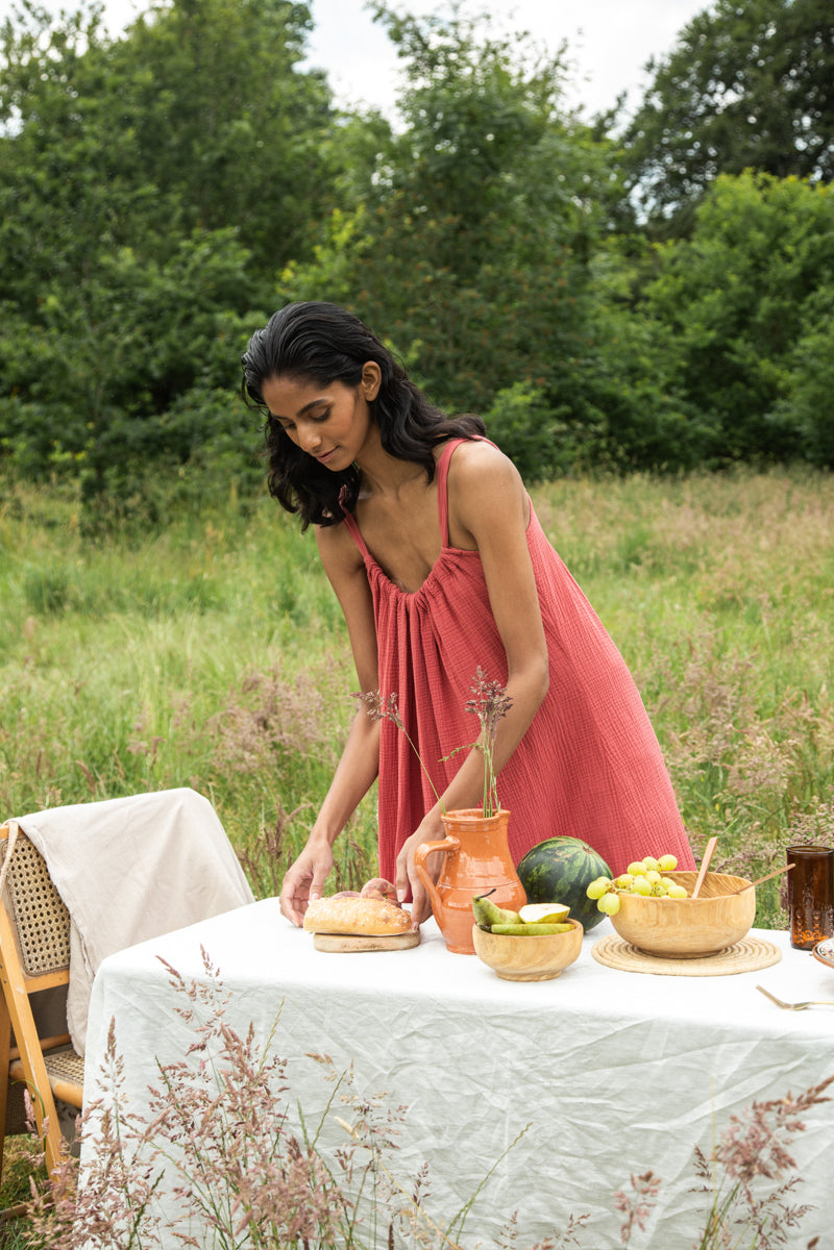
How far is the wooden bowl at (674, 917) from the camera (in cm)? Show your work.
Edge pixels: (611, 916), (754, 916)
Physical span ≈ 21.6 cm
Span in the image = 754 − 611 = 143 px
Focal length ≈ 1160 px
Depth = focal length × physical span ÷ span in the image = 1160 × 21.6 ÷ 143 = 175.2 cm
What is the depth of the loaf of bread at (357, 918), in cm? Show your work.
Edge pixels: (305, 913), (410, 918)
Physical span ≈ 17.9 cm
Span in the image = √((410 − 305)² + (918 − 913)²) = 105 px
Depth = focal length × physical span ÷ span in the image = 1160 × 17.9 ÷ 105 = 197.8 cm
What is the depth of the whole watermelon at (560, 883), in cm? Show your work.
Edge pixels: (517, 870), (602, 915)
Physical span ≈ 16.3 cm
Span in the image = √((602 − 517)² + (915 − 870)²) = 96 px
Depth = focal length × physical span ÷ span in the image = 1160 × 16.3 ÷ 96 = 197.0 cm
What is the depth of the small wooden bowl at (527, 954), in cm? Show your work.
Edge pixels: (475, 952), (581, 949)
Physical span ≈ 15.6 cm
Span in the image = √((581 − 475)² + (952 − 949)²) = 106 px
Depth = focal length × physical span ÷ span in the image = 1160 × 15.6 ÷ 106 = 170.7 cm
